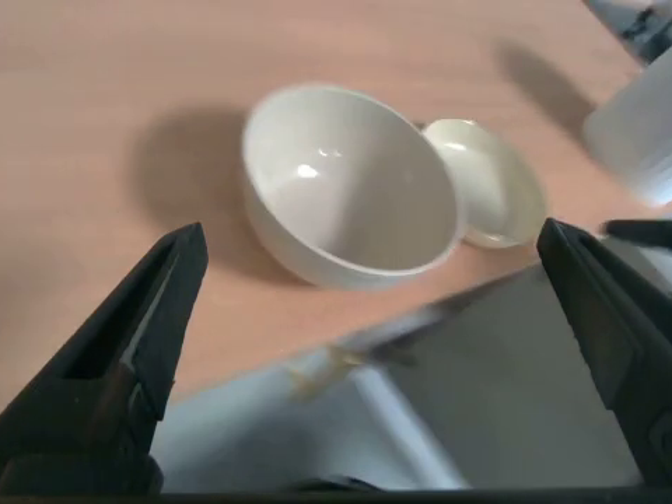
[INFO] 3D distance between the point at [273, 135] and the point at [496, 200]: 24 centimetres
[INFO] farther item, the point at [343, 235] vs the point at [496, 200]: the point at [496, 200]
[INFO] camera distance the point at [296, 464] minus the point at [342, 170]: 64 centimetres
